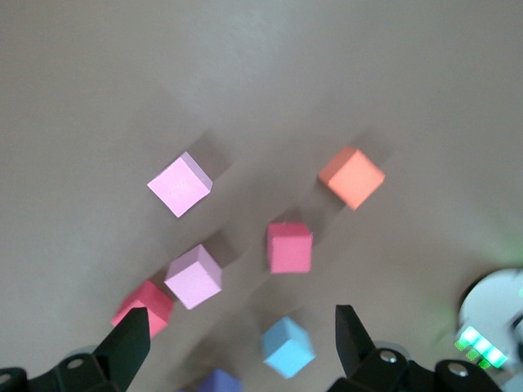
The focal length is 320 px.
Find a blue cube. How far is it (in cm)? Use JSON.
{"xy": [288, 346], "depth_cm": 51.6}
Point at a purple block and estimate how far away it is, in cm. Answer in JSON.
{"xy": [182, 184], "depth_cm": 42.7}
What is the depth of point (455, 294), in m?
0.597
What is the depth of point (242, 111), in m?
0.466
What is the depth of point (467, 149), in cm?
51.6
